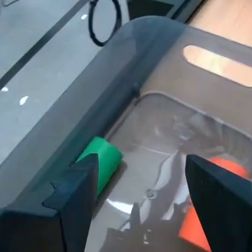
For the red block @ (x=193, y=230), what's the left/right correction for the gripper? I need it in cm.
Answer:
3.6 centimeters right.
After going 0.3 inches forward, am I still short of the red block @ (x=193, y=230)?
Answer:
Yes.
